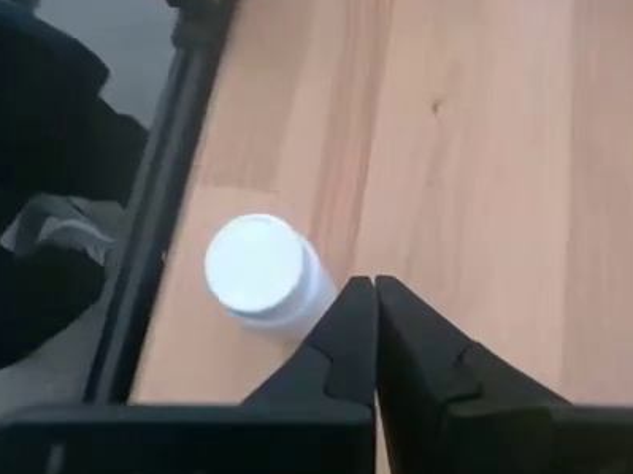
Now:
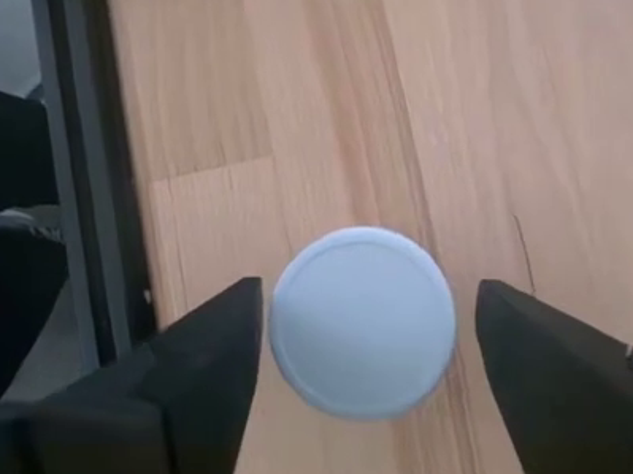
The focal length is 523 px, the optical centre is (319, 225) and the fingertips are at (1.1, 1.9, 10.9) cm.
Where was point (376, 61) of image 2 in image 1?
[358, 155]
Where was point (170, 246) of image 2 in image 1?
[189, 227]
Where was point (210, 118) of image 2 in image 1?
[245, 157]
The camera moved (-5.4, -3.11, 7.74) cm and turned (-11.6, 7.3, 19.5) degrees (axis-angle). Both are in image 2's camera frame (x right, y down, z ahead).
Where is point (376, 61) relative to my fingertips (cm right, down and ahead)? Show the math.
Same point in image 1: (358, 155)
Lens distortion: small
Without the rotation = (358, 155) rotated by (11.6, -7.3, -19.5) degrees = (247, 46)
Shift in x = 247 - 376 = -129 px
Pixels from centre = 247 - 319 = -72 px
Depth = (focal length × move right - pixels from centre × move ahead) / shift = (523 × (-5.4) - (-72) × 7.74) / (-129) = (-2824.2 - (-557.28)) / (-129) = -2266.92 / (-129) = 17.6 cm
Right of the camera = (x - centre x) × depth / focal length = (376 - 319) × 17.6 / 523 = 1.9 cm
Down from the camera = (y - centre y) × depth / focal length = (61 - 225) × 17.6 / 523 = -5.5 cm
Offset = (right, down, depth) - fingertips = (1.9, -5.5, 17.6) - (1.1, 1.9, 10.9) = (0.8, -7.4, 6.7) cm
Between the fingers? no
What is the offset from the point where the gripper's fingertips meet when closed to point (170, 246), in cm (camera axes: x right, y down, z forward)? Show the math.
Same point in image 1: (189, 227)
Lens distortion: small
Without the rotation = (189, 227) rotated by (11.6, -7.3, -19.5) degrees = (105, 177)
Shift in y = 177 - 246 = -69 px
Pixels from centre = 177 - 225 = -48 px
Depth = (focal length × move down - pixels from centre × move ahead) / shift = (523 × (-3.11) - (-48) × 7.74) / (-69) = (-1626.53 - (-371.52)) / (-69) = -1255.01 / (-69) = 18.2 cm
Right of the camera = (x - centre x) × depth / focal length = (170 - 319) × 18.2 / 523 = -5.2 cm
Down from the camera = (y - centre y) × depth / focal length = (246 - 225) × 18.2 / 523 = 0.7 cm
Offset = (right, down, depth) - fingertips = (-5.2, 0.7, 18.2) - (1.1, 1.9, 10.9) = (-6.3, -1.2, 7.3) cm
Between the fingers? no
